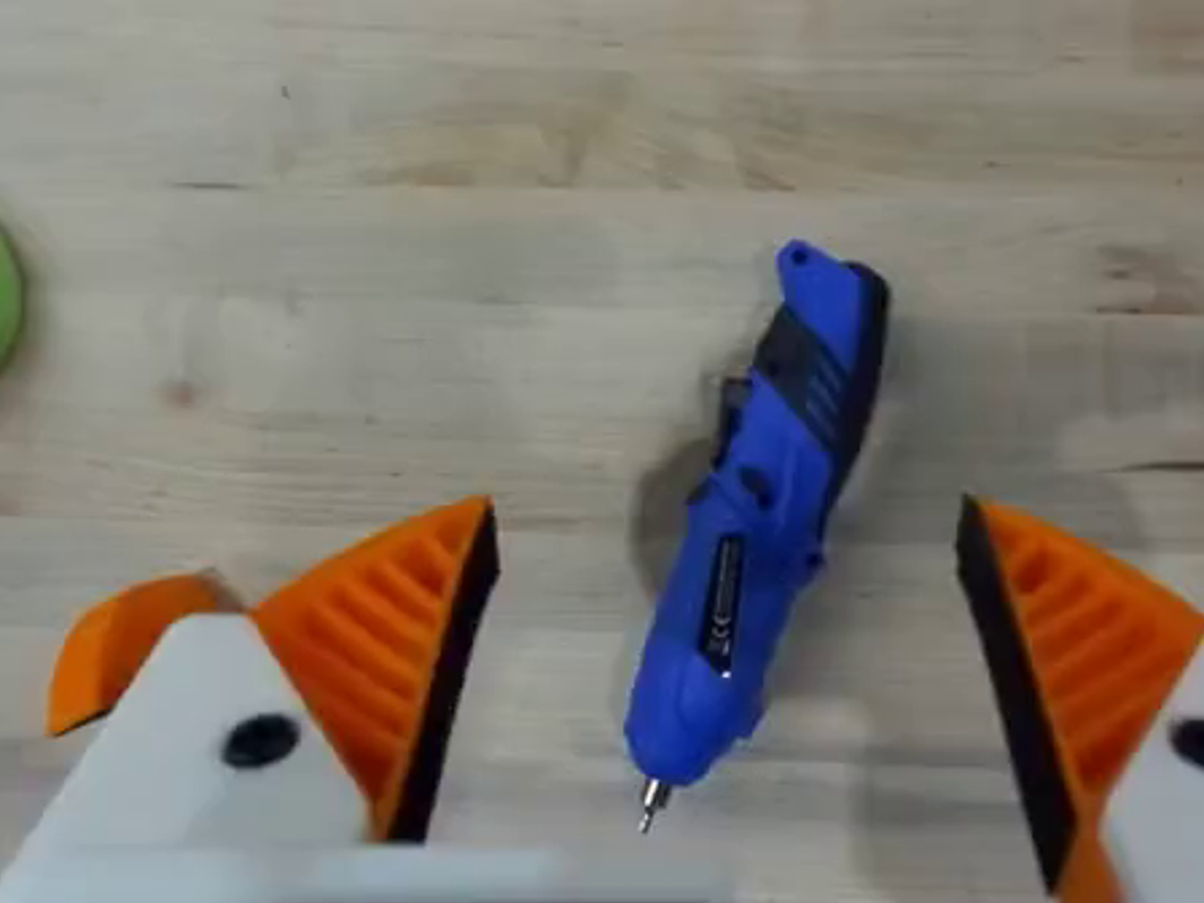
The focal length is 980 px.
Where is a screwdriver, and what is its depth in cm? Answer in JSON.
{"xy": [751, 581], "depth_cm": 35.4}
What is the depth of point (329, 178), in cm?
39.5
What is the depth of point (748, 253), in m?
0.389
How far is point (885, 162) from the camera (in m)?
0.385
